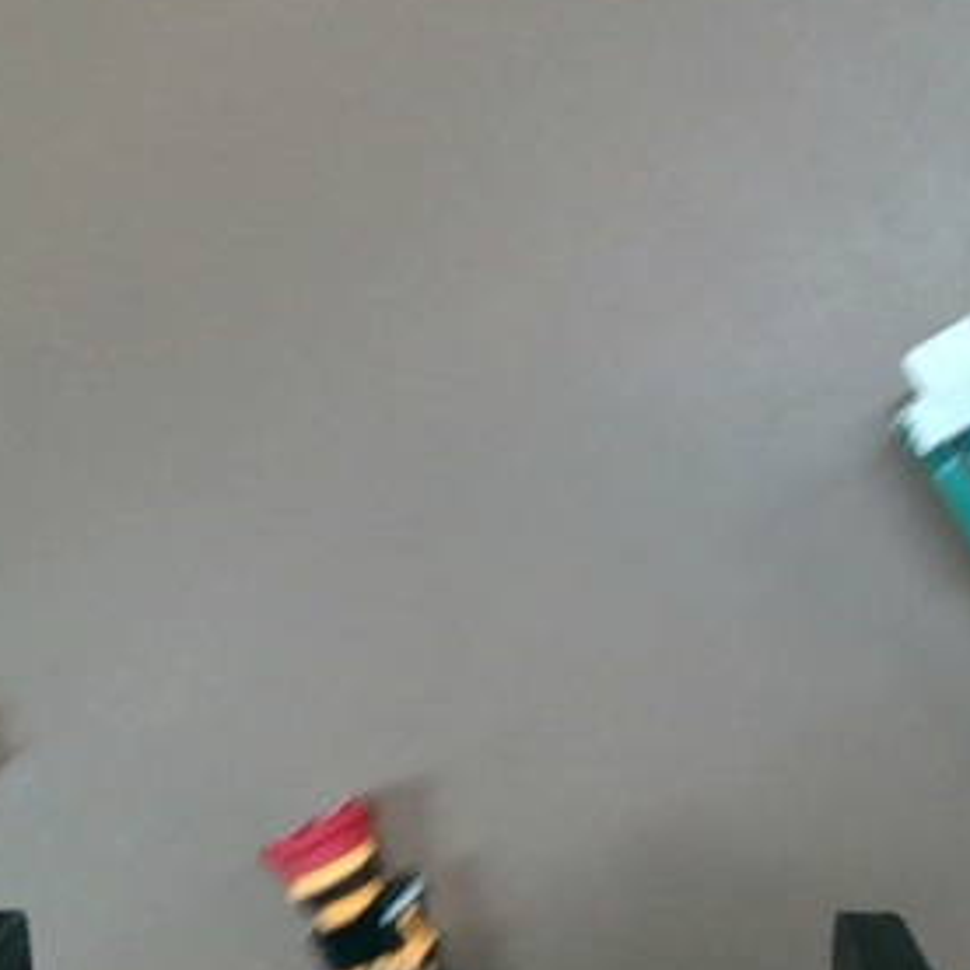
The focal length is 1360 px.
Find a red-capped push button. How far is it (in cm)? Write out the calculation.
Position in the image: (351, 912)
Opposite edges: (312, 942), (426, 897)
Apparent size = √((426 - 312)² + (942 - 897)²) = 123 px
True size ≈ 4.1 cm
Depth = focal length · true size / apparent size = 1360 · 4.1 / 123 = 45.3 cm
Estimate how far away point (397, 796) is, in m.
0.471
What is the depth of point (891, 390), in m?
0.435
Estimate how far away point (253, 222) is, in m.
0.486
